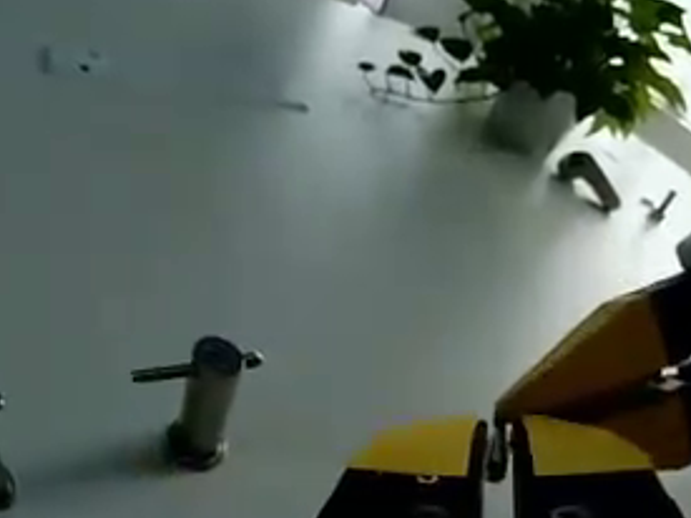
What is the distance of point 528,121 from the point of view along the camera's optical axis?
0.791 m

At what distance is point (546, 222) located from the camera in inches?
24.42

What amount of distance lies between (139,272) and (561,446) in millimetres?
256

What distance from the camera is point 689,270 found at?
0.118 meters

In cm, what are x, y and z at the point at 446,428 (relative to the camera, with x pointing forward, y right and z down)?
(10.7, 2.0, 3.6)

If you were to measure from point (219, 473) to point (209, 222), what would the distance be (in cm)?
18.1

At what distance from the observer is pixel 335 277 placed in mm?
366

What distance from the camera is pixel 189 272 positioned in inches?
12.19

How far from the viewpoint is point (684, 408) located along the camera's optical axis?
11.3cm

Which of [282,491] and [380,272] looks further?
[380,272]

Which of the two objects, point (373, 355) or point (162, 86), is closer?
point (373, 355)

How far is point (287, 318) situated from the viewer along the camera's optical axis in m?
0.317

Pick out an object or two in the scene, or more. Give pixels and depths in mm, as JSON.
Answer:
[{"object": "potted plant", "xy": [579, 33], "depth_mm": 694}]

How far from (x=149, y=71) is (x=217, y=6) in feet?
1.027

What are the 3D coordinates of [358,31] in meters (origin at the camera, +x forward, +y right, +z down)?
(1.001, 0.011, -0.451)

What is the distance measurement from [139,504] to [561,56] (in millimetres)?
761

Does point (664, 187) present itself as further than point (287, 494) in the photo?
Yes

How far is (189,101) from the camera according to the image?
46.7 cm
